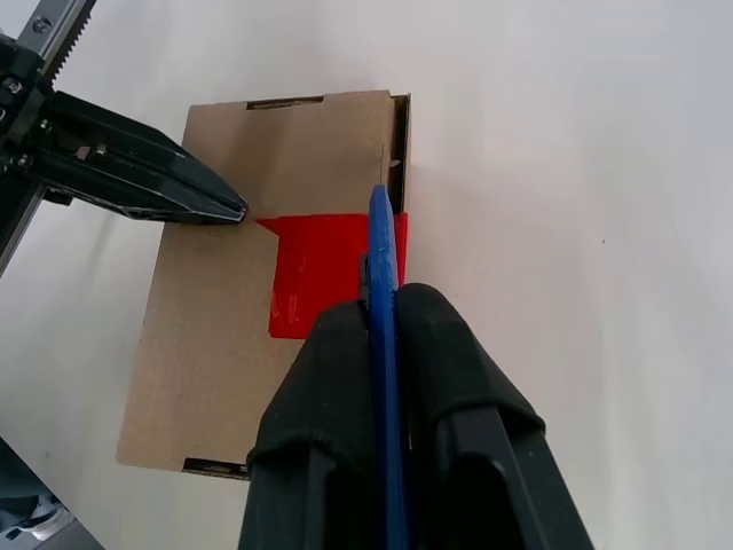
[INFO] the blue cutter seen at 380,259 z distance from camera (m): 0.09
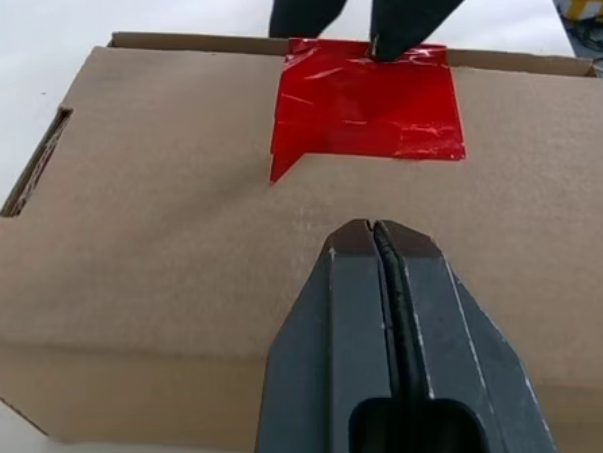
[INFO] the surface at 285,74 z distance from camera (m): 0.14
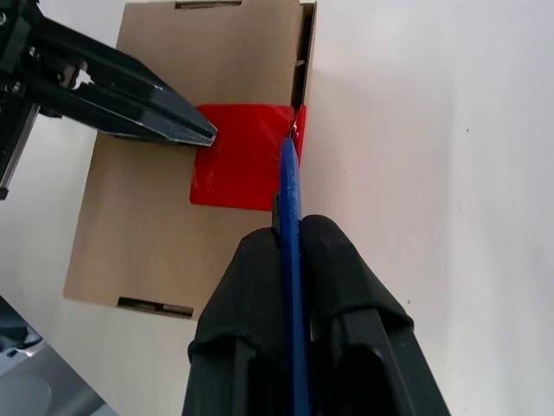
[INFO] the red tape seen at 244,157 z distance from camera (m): 0.13
